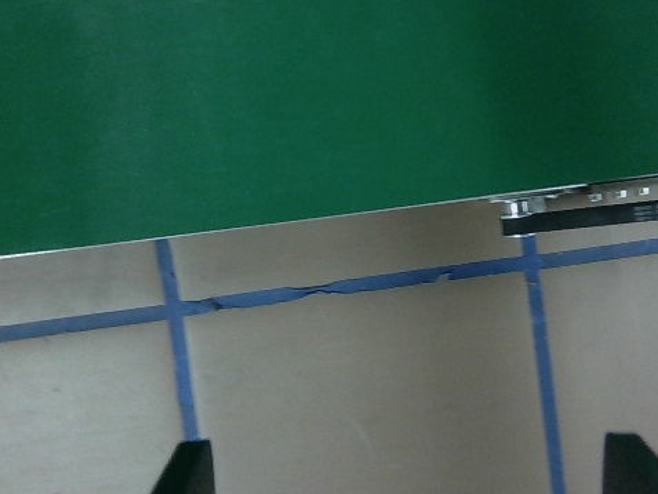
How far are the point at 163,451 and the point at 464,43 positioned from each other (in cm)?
32.0

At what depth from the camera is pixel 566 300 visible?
0.430m

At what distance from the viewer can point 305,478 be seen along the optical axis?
43.7 centimetres

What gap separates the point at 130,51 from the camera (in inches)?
13.42

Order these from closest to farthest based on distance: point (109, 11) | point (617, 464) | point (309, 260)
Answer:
point (617, 464), point (109, 11), point (309, 260)

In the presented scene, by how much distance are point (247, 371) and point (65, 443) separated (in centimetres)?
12.7

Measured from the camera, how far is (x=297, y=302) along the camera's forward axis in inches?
16.75

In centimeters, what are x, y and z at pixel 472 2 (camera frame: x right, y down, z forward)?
(7.8, -13.4, 34.0)

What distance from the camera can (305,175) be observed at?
34.7 centimetres

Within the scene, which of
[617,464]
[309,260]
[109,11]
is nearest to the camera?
[617,464]

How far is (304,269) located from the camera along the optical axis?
424mm

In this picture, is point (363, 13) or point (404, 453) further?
point (404, 453)

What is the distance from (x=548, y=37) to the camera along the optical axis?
1.122 ft

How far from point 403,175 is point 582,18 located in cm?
13.2

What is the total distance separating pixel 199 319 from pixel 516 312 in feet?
0.696

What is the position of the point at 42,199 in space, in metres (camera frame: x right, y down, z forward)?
(-0.152, -0.025, 0.345)

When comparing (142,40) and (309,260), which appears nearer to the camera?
(142,40)

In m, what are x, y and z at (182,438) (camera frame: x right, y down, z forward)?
(-0.096, 0.126, 0.432)

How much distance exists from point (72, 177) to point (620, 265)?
34.9cm

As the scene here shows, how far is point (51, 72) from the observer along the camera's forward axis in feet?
1.119

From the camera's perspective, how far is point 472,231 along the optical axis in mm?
424

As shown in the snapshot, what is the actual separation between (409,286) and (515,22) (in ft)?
0.586

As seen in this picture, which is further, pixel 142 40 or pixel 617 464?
pixel 142 40
